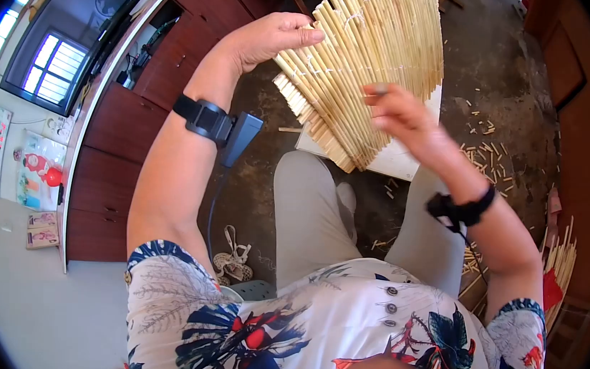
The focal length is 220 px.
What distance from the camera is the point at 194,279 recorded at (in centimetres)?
19.3

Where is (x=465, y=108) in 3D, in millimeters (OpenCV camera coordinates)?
(755, -336, 713)

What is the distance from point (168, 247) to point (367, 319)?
0.730 ft

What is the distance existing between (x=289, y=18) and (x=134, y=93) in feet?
3.068

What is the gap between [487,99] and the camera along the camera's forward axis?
668 mm

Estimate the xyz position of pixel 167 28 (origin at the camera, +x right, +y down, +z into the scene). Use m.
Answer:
(-0.739, -0.898, 0.868)

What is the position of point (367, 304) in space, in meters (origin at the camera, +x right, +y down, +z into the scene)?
(0.081, 0.136, 0.212)

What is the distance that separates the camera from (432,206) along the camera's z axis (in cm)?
28.0

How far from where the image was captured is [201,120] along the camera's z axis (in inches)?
8.14

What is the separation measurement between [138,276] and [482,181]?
39.0 centimetres

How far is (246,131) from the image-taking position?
24.2 cm

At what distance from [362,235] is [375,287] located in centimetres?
60.9

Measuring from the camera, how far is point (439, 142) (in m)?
0.206

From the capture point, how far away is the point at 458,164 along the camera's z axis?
0.668 ft

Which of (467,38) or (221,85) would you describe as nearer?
(221,85)

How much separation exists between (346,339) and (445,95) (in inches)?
40.58

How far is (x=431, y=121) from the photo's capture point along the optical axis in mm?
205

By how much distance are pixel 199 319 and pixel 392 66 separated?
49.7 cm

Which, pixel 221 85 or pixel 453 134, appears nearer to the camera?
pixel 221 85

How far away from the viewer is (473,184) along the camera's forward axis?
0.647ft
